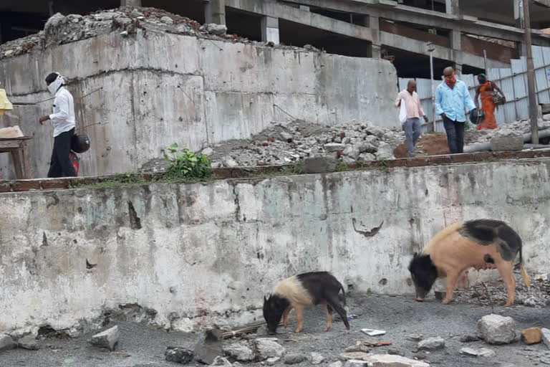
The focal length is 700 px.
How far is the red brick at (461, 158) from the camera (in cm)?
874.2
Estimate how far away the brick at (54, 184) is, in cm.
710.9
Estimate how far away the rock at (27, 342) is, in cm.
657.6
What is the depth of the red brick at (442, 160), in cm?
864.1
